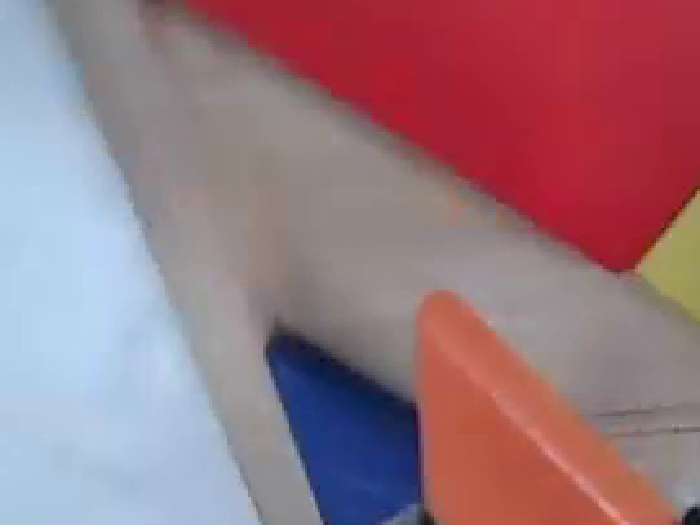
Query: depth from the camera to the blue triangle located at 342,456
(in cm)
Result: 17.6 centimeters
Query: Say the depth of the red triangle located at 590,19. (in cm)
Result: 13.9 centimeters
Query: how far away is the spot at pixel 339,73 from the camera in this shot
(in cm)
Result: 14.9 centimeters
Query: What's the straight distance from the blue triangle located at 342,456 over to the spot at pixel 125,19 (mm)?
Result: 68 millimeters
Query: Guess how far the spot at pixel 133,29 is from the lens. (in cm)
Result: 15.5 centimeters
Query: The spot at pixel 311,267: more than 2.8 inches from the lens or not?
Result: yes
